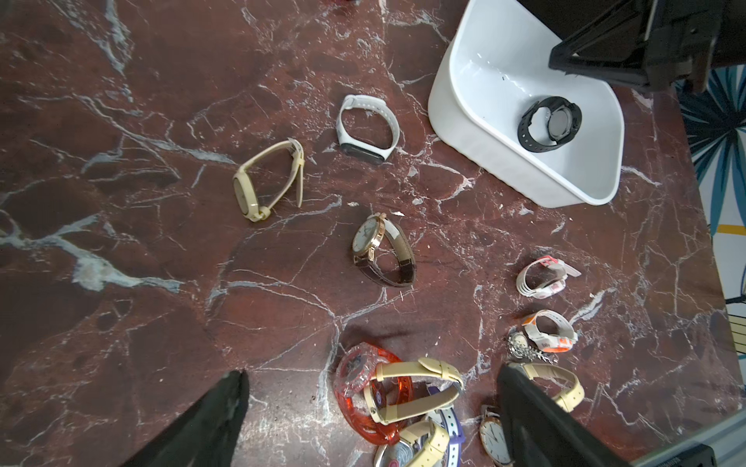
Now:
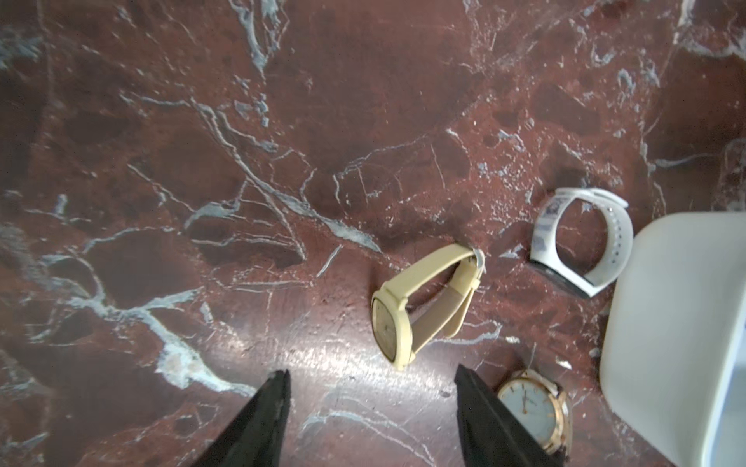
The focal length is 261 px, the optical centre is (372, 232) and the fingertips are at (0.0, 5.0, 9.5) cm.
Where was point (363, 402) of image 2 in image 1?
[254, 271]
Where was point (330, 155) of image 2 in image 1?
[182, 111]
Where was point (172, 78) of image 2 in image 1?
[57, 84]
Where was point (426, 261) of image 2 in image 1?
[260, 153]
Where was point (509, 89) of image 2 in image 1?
[291, 58]
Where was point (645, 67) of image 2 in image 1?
[372, 36]
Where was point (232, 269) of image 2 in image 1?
[124, 194]
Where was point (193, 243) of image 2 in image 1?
[90, 182]
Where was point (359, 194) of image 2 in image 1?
[209, 131]
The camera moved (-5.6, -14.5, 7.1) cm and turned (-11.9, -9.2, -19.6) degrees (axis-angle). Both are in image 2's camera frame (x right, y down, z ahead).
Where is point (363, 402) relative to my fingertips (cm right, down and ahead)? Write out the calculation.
Same point in image 1: (254, 271)
Lens distortion: small
Without the rotation = (254, 271) rotated by (11.9, 9.2, 19.6) degrees = (304, 184)
Parallax in y = 184 − 402 = -218 px
Pixels from centre = 184 − 232 = -48 px
Depth = (focal length × move down − pixels from centre × move ahead) ÷ parallax = (261 × (-14.5) − (-48) × 7.1) ÷ (-218) = (-3784.5 − (-340.8)) ÷ (-218) = -3443.7 ÷ (-218) = 15.8 cm
Right of the camera ≈ -0.5 cm
Down from the camera ≈ 9.7 cm
Offset = (right, down, depth) − fingertips = (-0.5, 9.7, 15.8) − (0.0, 5.0, 9.5) = (-0.5, 4.7, 6.3) cm
Is that point where the fingertips would close? no
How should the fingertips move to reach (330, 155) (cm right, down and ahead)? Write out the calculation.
Same point in image 1: (182, 111)
Lens distortion: small
Without the rotation = (182, 111) rotated by (11.9, 9.2, 19.6) degrees = (278, -3)
Parallax in y = -3 − 155 = -158 px
Pixels from centre = -3 − 232 = -235 px
Depth = (focal length × move down − pixels from centre × move ahead) ÷ parallax = (261 × (-14.5) − (-235) × 7.1) ÷ (-158) = (-3784.5 − (-1668.5)) ÷ (-158) = -2116 ÷ (-158) = 13.4 cm
Right of the camera ≈ -2.1 cm
Down from the camera ≈ -3.7 cm
Offset = (right, down, depth) − fingertips = (-2.1, -3.7, 13.4) − (0.0, 5.0, 9.5) = (-2.1, -8.7, 3.9) cm
Is that point where the fingertips would close? no
